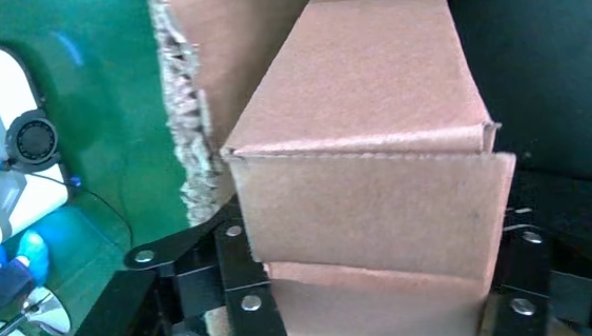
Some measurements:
Operator: Checking: how far is the spot at pixel (580, 285) from my camera right now (cm)? Format: JSON
Robot: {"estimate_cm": 11.2}
Operator: How far is the spot at pixel (360, 325) from me, looking through this camera (cm)? Format: JSON
Robot: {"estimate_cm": 12.4}
Operator: Please compute the straight-line distance between the spot at pixel (580, 285) and the spot at pixel (246, 188). (Unit: cm) Format: JSON
Robot: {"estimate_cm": 8.9}
Operator: In the actual world, the spot at pixel (263, 335) is how far from the spot at pixel (580, 245) (cm)? Format: JSON
Robot: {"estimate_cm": 8.9}
